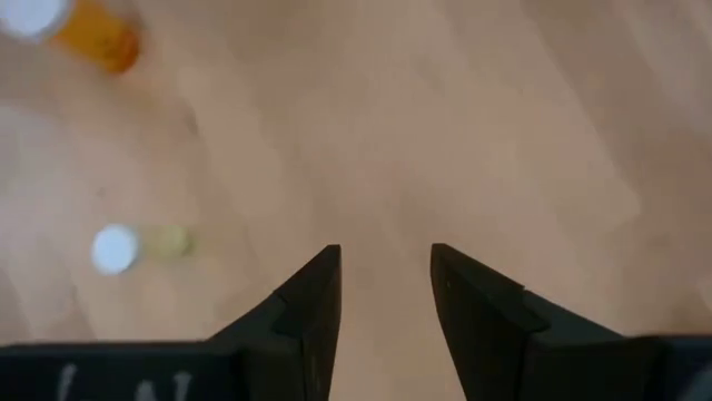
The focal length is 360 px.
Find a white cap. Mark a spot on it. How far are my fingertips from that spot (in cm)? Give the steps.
Where the fingertips would meet: at (393, 263), depth ~ 10.9 cm
White cap: at (117, 244), depth ~ 19.1 cm
Forward = object depth - fingertip depth = 19.1 - 10.9 = 8.2 cm
Right of the fingertips ~ -14.0 cm
Down from the fingertips ~ 0.4 cm
Total distance = sqrt(forward**2 + right**2 + down**2) = sqrt(8.2**2 + (-14.0)**2 + 0.4**2) = 16.2 cm
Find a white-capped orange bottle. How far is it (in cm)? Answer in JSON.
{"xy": [75, 23], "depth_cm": 21.5}
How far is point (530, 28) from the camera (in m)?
0.230
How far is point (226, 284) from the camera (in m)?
0.250
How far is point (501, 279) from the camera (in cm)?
8.0
